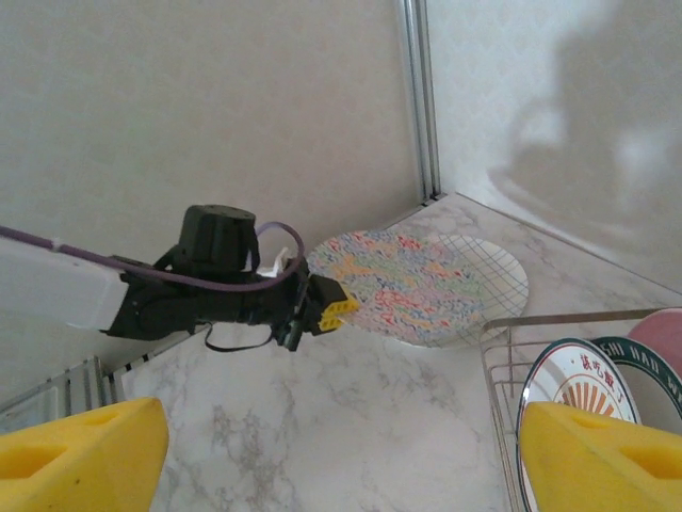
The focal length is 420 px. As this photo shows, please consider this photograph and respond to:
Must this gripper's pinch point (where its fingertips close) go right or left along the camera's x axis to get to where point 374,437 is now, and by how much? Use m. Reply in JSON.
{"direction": "right", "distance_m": 0.039}

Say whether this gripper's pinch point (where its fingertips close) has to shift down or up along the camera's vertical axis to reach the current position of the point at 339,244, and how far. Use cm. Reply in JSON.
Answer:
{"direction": "up", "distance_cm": 5.9}

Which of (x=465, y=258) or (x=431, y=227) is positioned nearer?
(x=465, y=258)

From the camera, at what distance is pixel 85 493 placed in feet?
0.219

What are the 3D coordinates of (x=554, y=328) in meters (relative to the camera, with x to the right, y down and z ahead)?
(0.285, 0.091, 0.556)

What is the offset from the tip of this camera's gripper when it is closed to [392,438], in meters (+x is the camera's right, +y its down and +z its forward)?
(0.060, 0.172, 0.392)

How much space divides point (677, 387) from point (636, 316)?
0.155 meters

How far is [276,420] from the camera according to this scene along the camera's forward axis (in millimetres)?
537

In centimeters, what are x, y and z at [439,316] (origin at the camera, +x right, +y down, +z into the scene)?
(12.7, 7.3, 53.9)

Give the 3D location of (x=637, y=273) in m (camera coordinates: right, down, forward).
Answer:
(0.424, 0.020, 0.593)

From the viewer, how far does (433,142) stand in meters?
0.850

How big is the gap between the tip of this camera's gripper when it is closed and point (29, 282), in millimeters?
318

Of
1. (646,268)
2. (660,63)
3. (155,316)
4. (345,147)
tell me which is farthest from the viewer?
(345,147)

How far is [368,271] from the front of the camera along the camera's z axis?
0.611m

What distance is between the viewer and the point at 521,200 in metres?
0.723

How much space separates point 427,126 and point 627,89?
15.13 inches

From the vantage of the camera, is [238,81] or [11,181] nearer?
[11,181]

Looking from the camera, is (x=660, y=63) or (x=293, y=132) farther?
(x=293, y=132)

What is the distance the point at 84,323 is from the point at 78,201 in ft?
1.035

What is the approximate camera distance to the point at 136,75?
552 millimetres

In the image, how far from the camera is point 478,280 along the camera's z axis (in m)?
0.623

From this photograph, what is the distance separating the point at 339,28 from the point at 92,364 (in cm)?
68.8

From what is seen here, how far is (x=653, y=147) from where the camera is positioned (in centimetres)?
49.5

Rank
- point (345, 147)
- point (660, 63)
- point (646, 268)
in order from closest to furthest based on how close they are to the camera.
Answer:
point (660, 63) < point (646, 268) < point (345, 147)

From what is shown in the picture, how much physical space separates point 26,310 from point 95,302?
4.6 cm

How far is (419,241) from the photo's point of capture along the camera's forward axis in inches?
26.95

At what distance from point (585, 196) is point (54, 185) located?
74.4 centimetres
